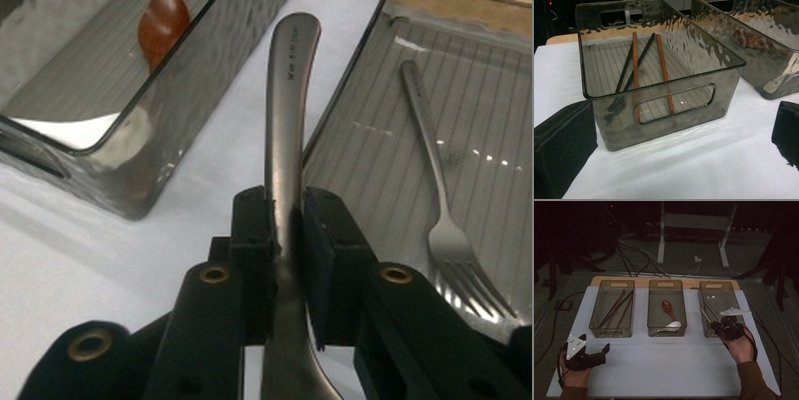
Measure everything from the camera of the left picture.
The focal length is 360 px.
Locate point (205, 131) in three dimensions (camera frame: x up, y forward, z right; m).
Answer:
(0.048, 0.252, -0.043)

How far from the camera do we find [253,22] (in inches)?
10.37

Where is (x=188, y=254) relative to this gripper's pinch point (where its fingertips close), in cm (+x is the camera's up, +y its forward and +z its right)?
(-2.5, 9.8, -4.9)

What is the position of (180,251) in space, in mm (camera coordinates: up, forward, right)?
(-30, 211, -51)

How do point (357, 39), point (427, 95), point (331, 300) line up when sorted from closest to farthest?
point (331, 300) < point (427, 95) < point (357, 39)

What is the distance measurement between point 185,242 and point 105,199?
5.1 cm

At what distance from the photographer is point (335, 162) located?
23.8cm

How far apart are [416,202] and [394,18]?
170 mm

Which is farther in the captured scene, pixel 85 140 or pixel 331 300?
pixel 85 140

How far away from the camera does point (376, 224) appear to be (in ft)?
0.716

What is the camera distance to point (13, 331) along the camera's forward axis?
190mm

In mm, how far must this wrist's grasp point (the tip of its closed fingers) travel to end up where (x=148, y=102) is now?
103

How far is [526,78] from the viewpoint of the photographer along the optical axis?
27.3cm

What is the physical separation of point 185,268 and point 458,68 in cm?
24.6

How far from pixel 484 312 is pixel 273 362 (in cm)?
15.9

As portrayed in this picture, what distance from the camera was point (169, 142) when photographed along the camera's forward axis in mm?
211

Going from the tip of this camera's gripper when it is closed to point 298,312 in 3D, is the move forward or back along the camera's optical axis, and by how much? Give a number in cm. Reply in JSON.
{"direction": "back", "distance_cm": 2.2}

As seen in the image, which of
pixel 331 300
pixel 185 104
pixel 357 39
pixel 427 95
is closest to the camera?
pixel 331 300

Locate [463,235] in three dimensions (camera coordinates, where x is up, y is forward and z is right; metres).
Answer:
(-0.021, 0.212, 0.113)

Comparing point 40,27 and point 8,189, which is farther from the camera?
point 40,27

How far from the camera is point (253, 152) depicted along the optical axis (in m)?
0.244

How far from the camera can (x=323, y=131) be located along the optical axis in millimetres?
249

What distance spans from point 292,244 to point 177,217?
14.0 cm

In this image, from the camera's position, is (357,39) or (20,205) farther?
(357,39)

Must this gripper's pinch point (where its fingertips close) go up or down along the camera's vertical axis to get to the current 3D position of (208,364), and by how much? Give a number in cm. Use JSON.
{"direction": "down", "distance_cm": 1.6}

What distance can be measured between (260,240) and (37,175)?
204mm

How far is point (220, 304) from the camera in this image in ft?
0.205
